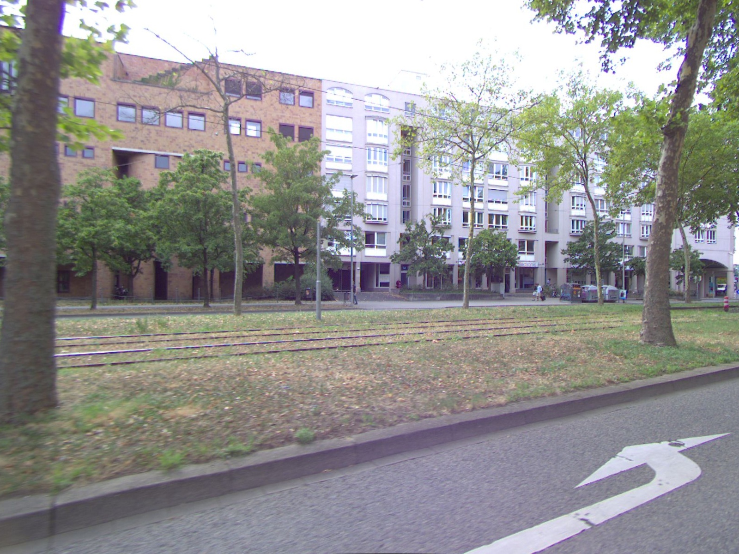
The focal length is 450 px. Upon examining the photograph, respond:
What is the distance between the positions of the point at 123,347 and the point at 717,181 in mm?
43139

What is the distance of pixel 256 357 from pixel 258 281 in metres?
39.6

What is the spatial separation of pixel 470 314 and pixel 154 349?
1229cm

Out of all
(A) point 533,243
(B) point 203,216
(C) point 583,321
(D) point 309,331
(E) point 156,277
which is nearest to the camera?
(D) point 309,331

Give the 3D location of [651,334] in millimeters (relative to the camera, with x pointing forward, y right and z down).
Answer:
(8998, 5740, 1115)

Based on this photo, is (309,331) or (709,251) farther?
(709,251)

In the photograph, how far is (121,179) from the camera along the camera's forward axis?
32771 mm

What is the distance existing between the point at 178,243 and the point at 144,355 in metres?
18.3

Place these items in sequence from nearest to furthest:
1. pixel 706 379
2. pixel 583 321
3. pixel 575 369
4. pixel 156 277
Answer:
1. pixel 575 369
2. pixel 706 379
3. pixel 583 321
4. pixel 156 277

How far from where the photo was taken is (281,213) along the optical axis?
1138 inches

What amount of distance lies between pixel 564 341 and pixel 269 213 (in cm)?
2147

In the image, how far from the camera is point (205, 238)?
26.0 m

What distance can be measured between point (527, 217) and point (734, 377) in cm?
5062

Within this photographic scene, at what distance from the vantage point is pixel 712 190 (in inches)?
1406

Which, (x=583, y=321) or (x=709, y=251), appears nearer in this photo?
(x=583, y=321)

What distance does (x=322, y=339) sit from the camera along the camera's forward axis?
10.6 meters

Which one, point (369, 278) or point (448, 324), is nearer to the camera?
point (448, 324)

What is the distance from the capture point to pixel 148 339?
10.5 metres

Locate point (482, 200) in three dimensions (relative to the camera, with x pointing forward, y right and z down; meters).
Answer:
(49.74, 12.57, -8.10)

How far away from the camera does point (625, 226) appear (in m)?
56.4

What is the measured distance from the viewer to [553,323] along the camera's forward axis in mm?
13830

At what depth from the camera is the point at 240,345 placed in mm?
9687

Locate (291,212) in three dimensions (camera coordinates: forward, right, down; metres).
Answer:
(27.90, -4.72, -3.79)
